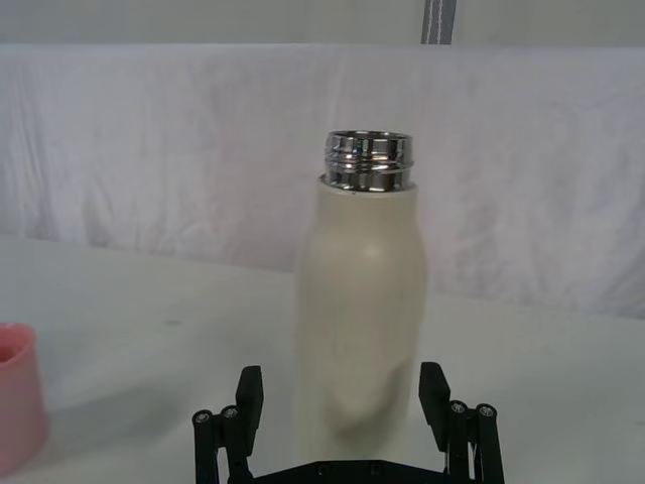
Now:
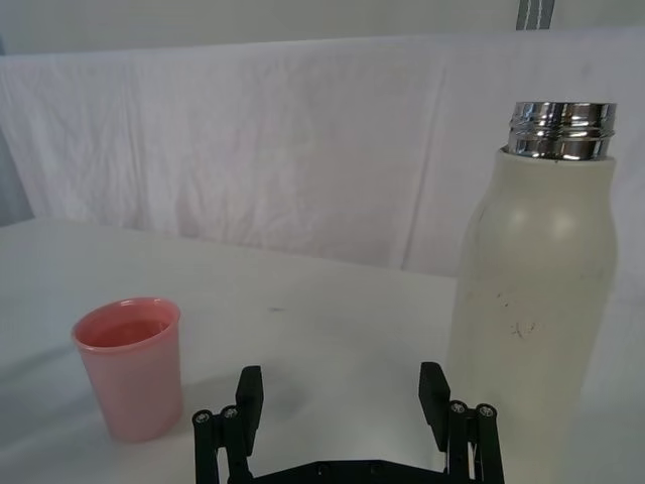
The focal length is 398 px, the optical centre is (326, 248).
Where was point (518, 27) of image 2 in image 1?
[421, 38]
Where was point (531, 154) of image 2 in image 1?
[342, 186]
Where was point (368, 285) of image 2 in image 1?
[273, 292]
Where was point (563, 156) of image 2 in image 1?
[369, 188]
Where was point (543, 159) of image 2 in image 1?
[351, 191]
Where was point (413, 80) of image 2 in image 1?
[315, 88]
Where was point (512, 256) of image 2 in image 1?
[328, 282]
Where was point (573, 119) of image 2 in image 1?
[373, 153]
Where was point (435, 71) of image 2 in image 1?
[336, 80]
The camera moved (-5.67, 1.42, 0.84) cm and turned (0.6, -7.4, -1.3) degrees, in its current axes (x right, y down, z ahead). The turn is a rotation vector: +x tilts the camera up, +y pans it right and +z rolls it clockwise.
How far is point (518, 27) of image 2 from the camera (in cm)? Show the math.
In image 1: (421, 38)
Lens distortion: small
Without the rotation = (421, 38) rotated by (-0.6, 7.4, 1.3) degrees = (482, 38)
Disparity in x = 482 - 518 = -36 px
Pixels from centre = 482 - 326 = 156 px
Depth = (focal length * move right - pixels from centre * move ahead) / disparity = (398 * (-5.67) - 156 * 0.84) / (-36) = (-2256.66 - 131.04) / (-36) = -2387.7 / (-36) = 66.3 cm
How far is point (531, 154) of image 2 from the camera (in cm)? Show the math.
In image 1: (342, 186)
Lens distortion: small
Without the rotation = (342, 186) rotated by (-0.6, 7.4, 1.3) degrees = (395, 190)
Disparity in x = 395 - 531 = -136 px
Pixels from centre = 395 - 326 = 69 px
Depth = (focal length * move right - pixels from centre * move ahead) / disparity = (398 * (-5.67) - 69 * 0.84) / (-136) = (-2256.66 - 57.96) / (-136) = -2314.62 / (-136) = 17.0 cm
